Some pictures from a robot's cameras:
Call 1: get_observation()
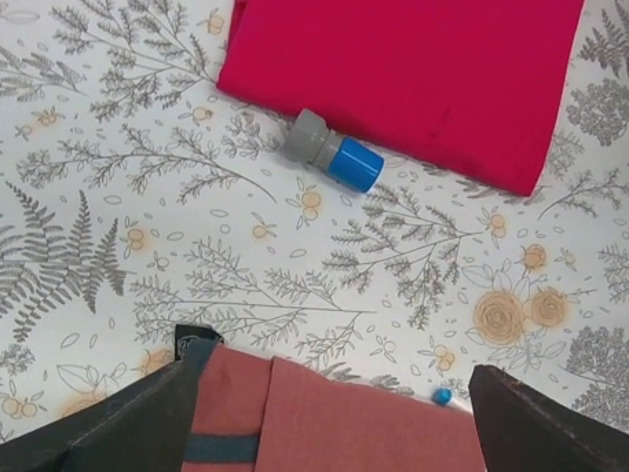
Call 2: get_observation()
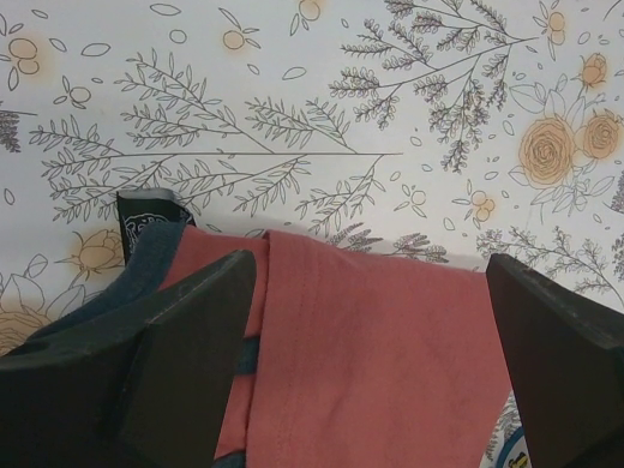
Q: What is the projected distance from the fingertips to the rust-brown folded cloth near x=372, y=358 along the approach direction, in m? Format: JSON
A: {"estimate_m": 0.007}
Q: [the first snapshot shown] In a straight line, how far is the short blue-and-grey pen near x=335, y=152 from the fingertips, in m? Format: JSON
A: {"estimate_m": 0.235}
